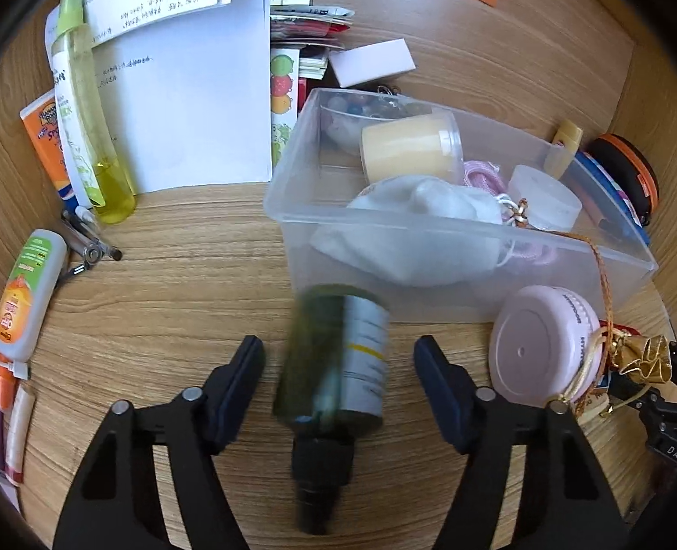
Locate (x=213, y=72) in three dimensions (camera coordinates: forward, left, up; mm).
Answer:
(132, 87, 140)

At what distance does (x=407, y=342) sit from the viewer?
0.443 feet

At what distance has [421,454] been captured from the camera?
3.88 inches

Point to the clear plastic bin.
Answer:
(428, 246)

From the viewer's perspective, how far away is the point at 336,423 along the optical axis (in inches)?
3.10

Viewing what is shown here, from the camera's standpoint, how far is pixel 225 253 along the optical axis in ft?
0.529

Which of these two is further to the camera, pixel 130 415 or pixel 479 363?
pixel 479 363

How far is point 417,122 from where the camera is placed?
15.7 cm

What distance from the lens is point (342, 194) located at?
20.5 cm

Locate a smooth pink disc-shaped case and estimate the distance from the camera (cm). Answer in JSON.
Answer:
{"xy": [542, 352], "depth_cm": 8.4}

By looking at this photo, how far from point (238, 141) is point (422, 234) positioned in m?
0.169

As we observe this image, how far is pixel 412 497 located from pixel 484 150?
0.264 metres

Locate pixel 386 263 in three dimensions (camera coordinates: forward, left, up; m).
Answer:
(0.099, -0.018, 0.004)

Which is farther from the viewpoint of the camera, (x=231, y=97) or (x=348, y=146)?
(x=348, y=146)

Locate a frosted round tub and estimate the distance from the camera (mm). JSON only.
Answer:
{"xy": [545, 198], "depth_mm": 146}

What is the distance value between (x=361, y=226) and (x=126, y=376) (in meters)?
0.141

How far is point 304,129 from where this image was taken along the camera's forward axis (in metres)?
0.119

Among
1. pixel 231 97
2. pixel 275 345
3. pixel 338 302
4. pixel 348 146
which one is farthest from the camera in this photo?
pixel 348 146

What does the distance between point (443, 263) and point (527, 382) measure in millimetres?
68

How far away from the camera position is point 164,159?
179mm

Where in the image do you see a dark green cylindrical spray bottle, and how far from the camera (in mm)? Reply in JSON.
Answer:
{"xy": [329, 365], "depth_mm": 87}

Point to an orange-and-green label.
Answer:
[27,294]

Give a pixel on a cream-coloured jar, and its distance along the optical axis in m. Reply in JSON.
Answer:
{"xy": [411, 149], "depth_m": 0.157}
